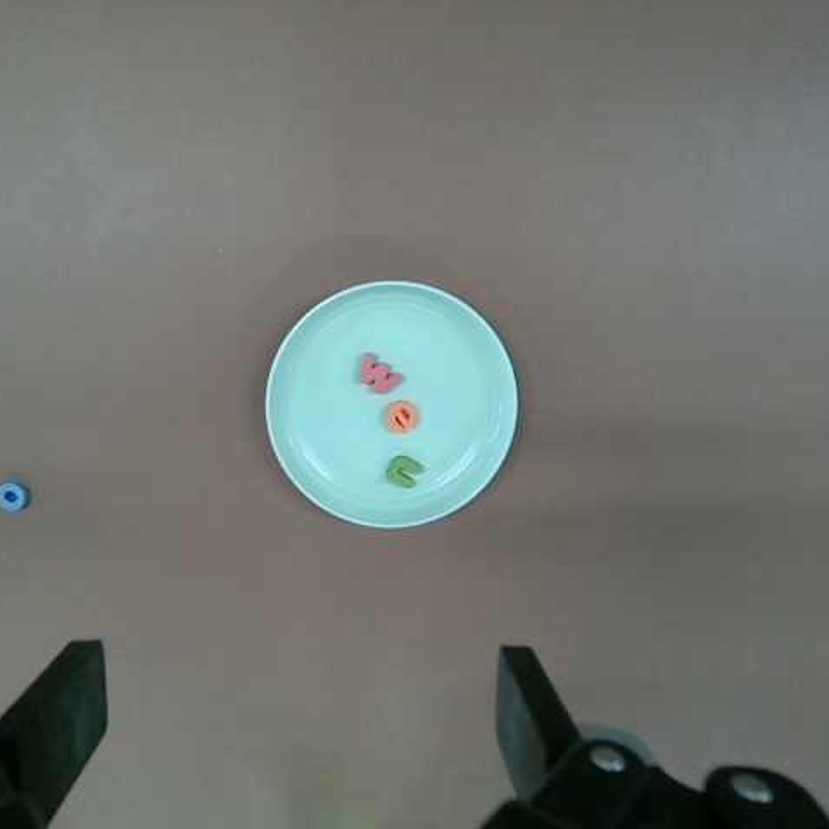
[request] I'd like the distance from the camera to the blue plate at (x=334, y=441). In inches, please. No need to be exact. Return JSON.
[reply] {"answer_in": 22}
